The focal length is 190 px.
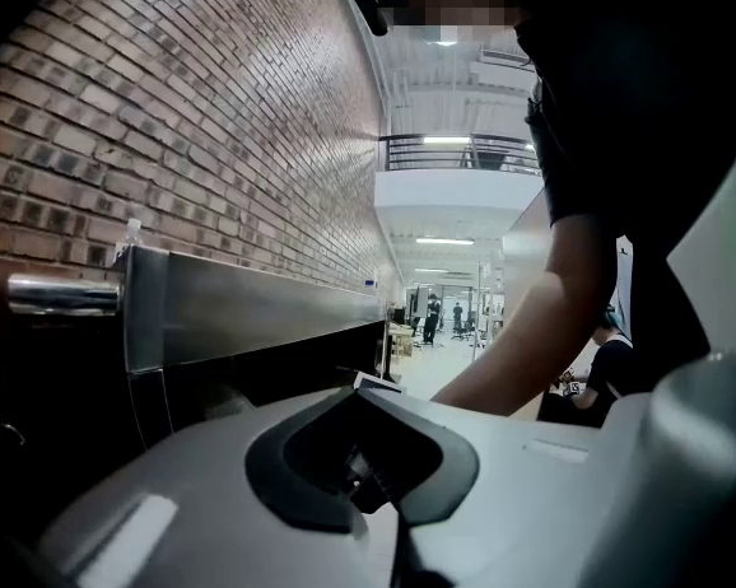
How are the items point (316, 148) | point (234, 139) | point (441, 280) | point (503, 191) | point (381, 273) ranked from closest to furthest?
point (234, 139) → point (316, 148) → point (503, 191) → point (381, 273) → point (441, 280)

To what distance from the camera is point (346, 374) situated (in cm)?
64.4

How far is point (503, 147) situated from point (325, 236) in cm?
352.0

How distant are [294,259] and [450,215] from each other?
2.715 meters

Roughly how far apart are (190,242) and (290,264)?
546 mm

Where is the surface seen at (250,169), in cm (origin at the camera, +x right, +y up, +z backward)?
(-46.5, 50.7, -61.5)

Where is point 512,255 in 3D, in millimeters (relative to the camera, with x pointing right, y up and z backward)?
(1277, 343, -1482)

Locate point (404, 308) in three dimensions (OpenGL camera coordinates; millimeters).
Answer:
(998, -401, -5234)

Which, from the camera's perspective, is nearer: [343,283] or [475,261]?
[343,283]

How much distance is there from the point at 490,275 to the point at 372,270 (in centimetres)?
191.0

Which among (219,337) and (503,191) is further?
(503,191)

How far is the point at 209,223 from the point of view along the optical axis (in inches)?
19.26

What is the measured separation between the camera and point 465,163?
2696 mm

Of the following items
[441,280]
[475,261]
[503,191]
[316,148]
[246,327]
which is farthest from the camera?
[441,280]

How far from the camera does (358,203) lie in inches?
79.40

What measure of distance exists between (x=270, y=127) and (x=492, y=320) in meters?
3.257

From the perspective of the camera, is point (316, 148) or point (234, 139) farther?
point (316, 148)

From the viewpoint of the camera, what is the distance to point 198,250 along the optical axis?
1.514 feet

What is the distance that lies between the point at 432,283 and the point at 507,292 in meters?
3.960

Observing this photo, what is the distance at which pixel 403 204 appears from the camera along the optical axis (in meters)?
2.629

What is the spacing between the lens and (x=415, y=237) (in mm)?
4015

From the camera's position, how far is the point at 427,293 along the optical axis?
5.258 m

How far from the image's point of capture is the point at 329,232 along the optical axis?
4.549 feet
